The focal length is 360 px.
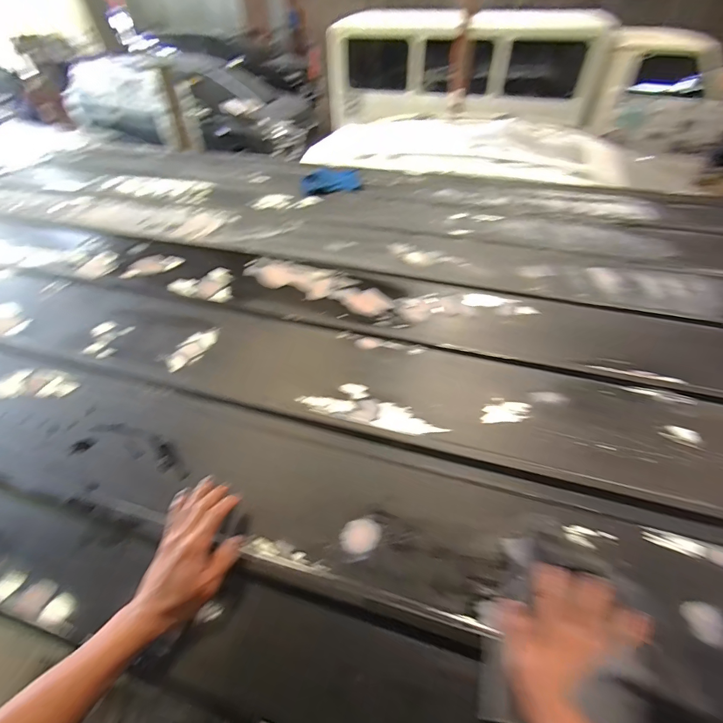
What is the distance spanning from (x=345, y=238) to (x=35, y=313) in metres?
0.754

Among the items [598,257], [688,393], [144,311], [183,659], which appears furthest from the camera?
[598,257]

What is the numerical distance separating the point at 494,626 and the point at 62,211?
5.035 ft

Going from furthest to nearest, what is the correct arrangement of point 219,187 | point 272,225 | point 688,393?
point 219,187
point 272,225
point 688,393

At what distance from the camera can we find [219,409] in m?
0.621

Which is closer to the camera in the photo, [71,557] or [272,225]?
[71,557]

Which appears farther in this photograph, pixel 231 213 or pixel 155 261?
pixel 231 213

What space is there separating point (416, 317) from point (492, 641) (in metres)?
0.552

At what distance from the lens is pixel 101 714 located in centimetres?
174.0

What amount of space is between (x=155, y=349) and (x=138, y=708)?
2.153 metres

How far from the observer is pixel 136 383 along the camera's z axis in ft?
2.110

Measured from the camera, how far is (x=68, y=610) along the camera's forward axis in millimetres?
438

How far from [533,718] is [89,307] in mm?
1002

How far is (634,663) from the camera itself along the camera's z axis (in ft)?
1.174

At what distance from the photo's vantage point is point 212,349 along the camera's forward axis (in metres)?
0.714

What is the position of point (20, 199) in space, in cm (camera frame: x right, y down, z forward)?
(-116.9, -55.6, 124.8)

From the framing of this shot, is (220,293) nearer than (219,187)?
Yes

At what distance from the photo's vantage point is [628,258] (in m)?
0.899

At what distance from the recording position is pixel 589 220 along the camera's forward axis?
109.1 cm

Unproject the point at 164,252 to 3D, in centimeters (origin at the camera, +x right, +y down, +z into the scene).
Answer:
(-52.3, -28.8, 96.8)

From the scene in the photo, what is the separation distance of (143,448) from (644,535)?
0.724 metres

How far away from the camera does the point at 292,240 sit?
102.7cm

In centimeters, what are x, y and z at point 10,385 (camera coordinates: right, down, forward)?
(-63.9, 4.4, 66.4)
